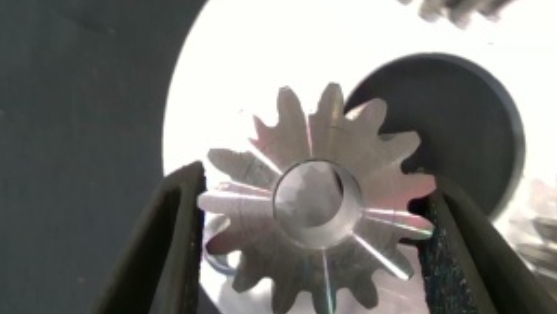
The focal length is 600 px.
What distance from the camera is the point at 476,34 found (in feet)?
0.532

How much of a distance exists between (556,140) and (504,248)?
2.92 inches

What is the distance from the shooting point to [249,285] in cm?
10.5

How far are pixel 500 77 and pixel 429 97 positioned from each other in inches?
0.73

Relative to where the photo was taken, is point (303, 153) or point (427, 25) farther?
point (427, 25)

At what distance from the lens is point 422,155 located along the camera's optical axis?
0.165 meters

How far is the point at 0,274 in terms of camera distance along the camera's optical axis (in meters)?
0.166

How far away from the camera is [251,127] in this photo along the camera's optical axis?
0.105m

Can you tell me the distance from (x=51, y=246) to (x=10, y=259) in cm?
1.2

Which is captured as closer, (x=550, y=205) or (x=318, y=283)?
(x=318, y=283)

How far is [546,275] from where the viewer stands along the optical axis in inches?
5.76

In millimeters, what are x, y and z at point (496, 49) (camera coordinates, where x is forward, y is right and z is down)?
(162, 57, -28)

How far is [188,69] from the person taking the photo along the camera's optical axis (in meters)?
0.161

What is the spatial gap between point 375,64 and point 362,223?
69 millimetres

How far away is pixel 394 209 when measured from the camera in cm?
10.5

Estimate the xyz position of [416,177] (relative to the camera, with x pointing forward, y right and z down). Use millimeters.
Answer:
(106, 24, 4)

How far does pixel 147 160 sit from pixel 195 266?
71mm

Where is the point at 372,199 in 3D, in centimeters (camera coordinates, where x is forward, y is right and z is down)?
(10.4, 1.6, 0.7)

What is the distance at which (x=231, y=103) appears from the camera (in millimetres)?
161

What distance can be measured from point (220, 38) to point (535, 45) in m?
0.082

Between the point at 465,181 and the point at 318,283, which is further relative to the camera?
the point at 465,181
